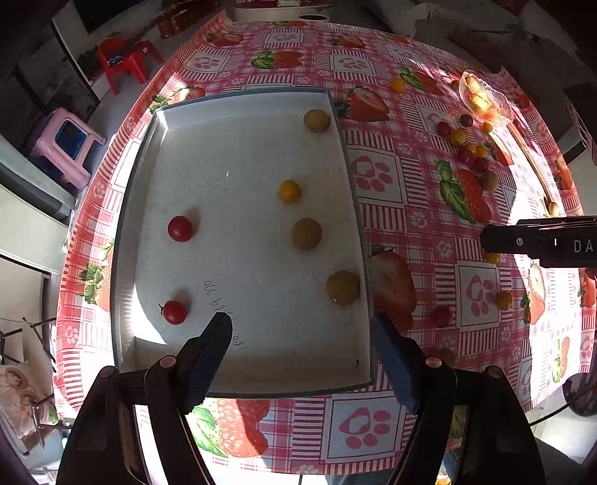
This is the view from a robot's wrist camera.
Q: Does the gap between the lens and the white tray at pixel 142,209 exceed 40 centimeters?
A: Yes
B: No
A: B
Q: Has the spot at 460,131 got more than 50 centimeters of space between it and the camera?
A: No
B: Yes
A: A
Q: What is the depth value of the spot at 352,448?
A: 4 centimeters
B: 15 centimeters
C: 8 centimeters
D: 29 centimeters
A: B
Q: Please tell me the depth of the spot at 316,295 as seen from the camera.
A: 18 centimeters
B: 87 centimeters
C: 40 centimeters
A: A
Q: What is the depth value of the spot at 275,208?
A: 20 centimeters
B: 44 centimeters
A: A
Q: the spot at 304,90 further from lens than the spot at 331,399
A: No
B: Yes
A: B
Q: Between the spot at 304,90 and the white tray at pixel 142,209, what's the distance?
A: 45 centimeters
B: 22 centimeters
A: B
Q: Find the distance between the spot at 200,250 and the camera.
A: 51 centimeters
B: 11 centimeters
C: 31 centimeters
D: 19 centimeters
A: D
